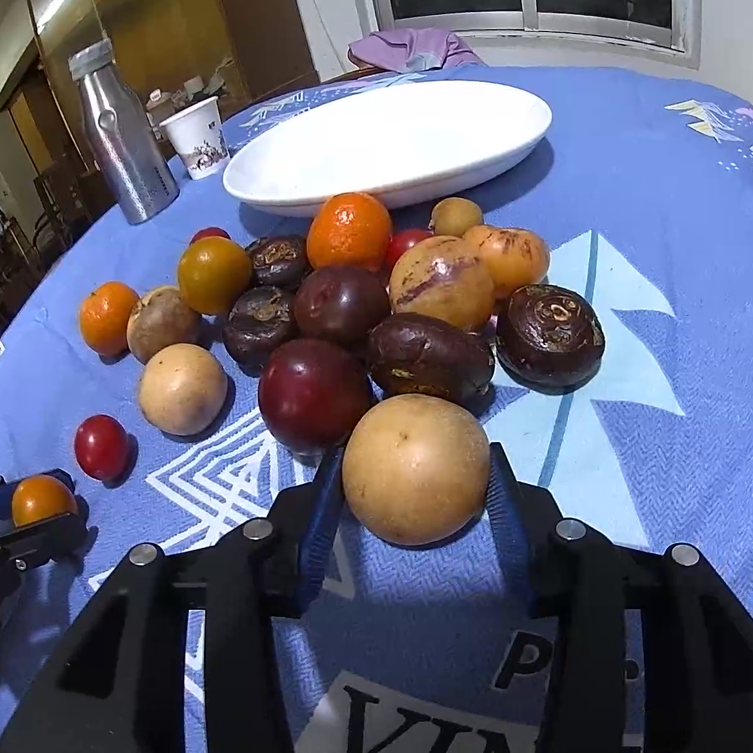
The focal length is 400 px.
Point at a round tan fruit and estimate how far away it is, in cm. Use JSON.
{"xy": [415, 462], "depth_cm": 10.1}
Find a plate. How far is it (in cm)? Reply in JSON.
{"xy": [408, 142], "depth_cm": 29.5}
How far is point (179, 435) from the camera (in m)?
0.15
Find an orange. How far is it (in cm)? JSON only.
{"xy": [350, 230], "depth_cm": 16.9}
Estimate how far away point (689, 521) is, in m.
0.10
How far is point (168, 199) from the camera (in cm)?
34.8
